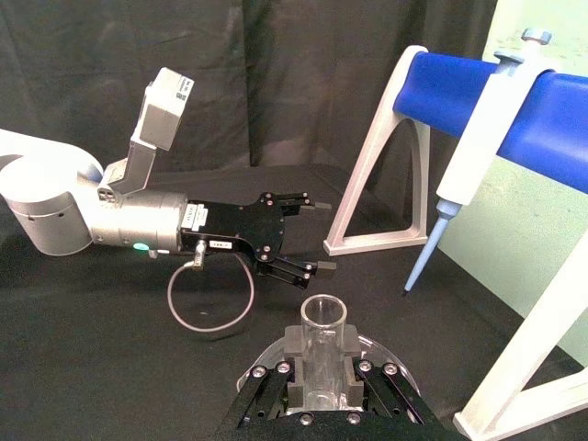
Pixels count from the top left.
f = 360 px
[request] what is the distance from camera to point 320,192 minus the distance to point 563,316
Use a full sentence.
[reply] Along the optical axis, point 320,192 is offset behind point 563,316 by 0.468 metres.
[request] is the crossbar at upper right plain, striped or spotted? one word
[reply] Plain
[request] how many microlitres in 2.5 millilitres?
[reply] 2500 microlitres
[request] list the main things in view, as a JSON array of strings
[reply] ["robot arm with gripper", "clear glass tube", "pipette", "white and blue stand", "looped cable", "dark backdrop"]
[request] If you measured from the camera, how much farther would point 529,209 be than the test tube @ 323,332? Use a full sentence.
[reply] Along the optical axis, point 529,209 is offset behind the test tube @ 323,332 by 0.571 metres.
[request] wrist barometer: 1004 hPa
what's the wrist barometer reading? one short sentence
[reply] The wrist barometer reads 1004 hPa.
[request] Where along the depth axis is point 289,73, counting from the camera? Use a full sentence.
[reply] Measured from the camera, point 289,73 is 0.715 metres away.
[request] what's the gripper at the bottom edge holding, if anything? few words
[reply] a clear glass tube
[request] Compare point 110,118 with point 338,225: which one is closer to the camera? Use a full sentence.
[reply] Between point 110,118 and point 338,225, the one more in the foreground is point 338,225.
